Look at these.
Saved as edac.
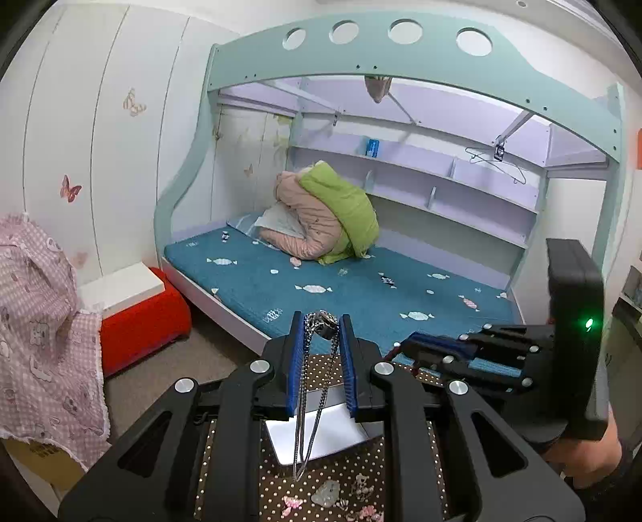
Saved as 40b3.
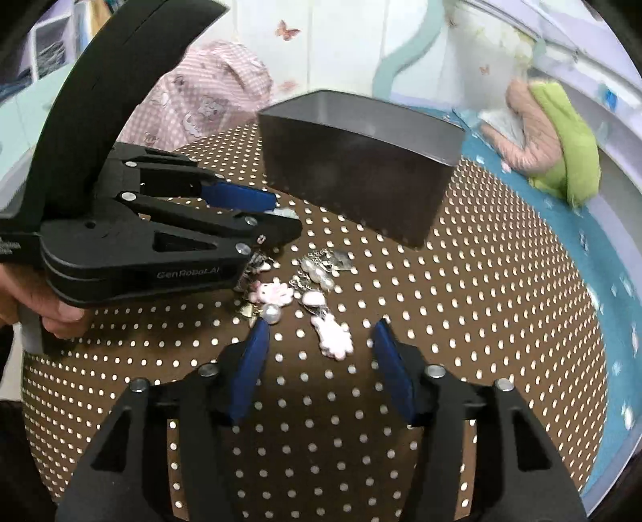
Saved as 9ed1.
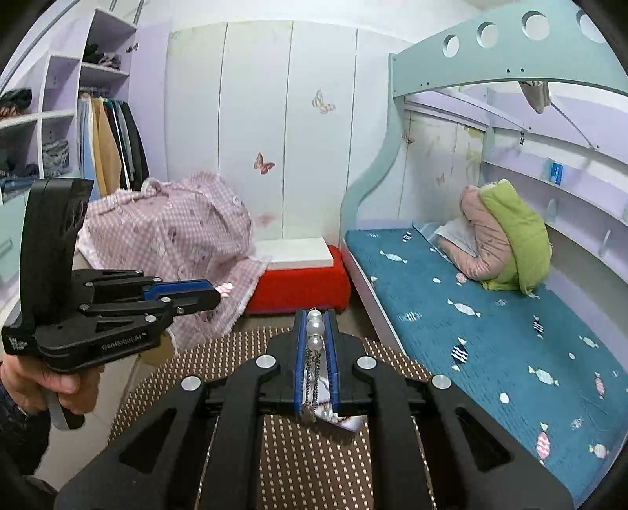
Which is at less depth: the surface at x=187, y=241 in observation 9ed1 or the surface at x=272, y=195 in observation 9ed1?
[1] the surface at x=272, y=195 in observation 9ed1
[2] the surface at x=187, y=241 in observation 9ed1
2
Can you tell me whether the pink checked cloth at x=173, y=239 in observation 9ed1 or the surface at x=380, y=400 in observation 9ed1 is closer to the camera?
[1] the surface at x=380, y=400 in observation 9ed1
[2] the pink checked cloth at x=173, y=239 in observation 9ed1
1
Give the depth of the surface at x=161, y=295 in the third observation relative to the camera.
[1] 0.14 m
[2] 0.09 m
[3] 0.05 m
1
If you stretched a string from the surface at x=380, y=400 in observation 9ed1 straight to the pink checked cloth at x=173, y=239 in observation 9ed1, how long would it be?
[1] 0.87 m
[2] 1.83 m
1
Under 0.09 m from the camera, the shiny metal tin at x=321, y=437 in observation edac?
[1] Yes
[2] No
2
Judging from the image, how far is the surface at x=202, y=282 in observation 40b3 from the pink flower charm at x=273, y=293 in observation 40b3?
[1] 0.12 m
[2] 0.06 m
2
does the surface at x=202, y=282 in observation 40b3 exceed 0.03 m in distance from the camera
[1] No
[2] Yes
2
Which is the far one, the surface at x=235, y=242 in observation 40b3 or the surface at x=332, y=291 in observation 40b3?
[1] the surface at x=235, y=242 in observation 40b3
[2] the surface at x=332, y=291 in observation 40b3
2
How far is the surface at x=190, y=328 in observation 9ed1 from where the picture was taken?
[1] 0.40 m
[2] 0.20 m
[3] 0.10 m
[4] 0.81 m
4
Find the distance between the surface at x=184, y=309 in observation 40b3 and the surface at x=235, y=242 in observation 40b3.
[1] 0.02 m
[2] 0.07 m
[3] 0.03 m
2
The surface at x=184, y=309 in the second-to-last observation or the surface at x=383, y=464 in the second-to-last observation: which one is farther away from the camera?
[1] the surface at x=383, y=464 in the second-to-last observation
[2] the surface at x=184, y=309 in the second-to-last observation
2
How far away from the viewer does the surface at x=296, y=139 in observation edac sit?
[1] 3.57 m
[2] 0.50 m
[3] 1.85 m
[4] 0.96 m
3
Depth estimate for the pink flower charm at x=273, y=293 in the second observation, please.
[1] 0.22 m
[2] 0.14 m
2
